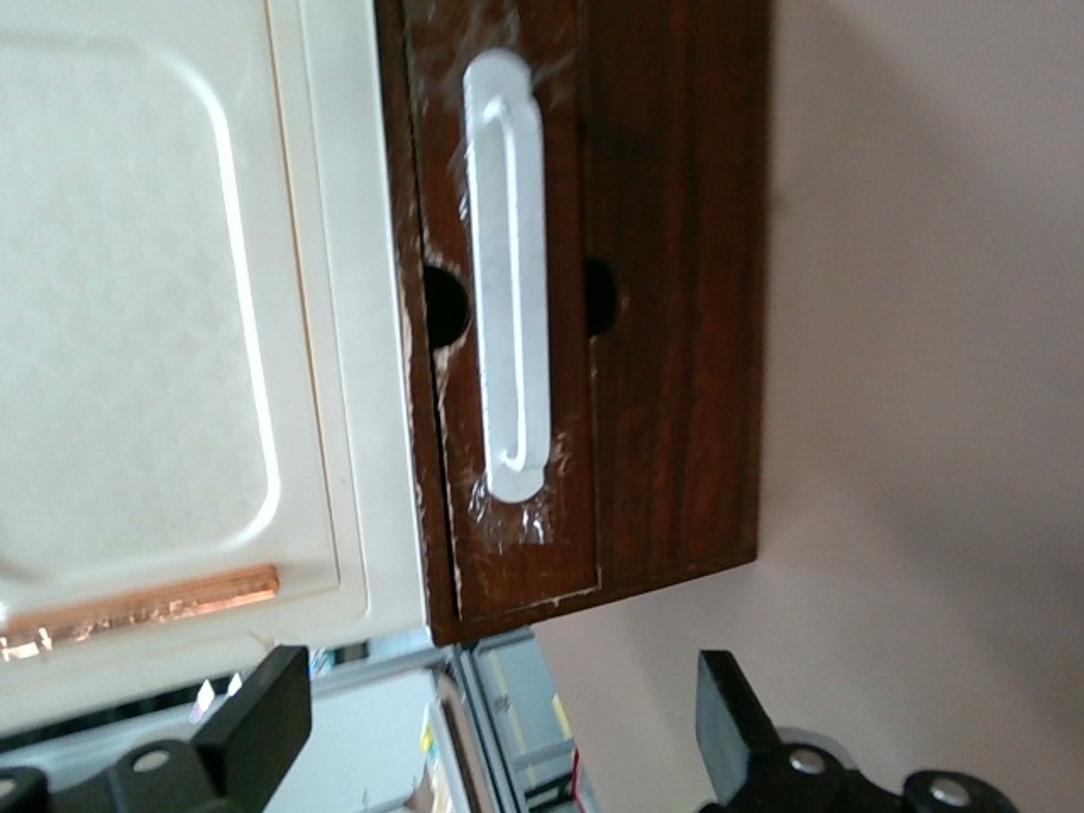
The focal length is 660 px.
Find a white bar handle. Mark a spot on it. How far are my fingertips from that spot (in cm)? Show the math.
Where the fingertips would meet: at (498, 626), depth: about 16.3 cm
White bar handle: at (508, 290), depth: about 30.4 cm
Forward = object depth - fingertip depth = 30.4 - 16.3 = 14.1 cm
Right of the fingertips: about -0.5 cm
Down from the fingertips: about -11.0 cm
Distance = sqrt(forward^2 + right^2 + down^2) = sqrt(14.1^2 + (-0.5)^2 + (-11.0)^2) = 17.9 cm
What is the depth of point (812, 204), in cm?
33.7
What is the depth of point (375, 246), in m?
0.283
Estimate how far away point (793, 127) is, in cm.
34.0
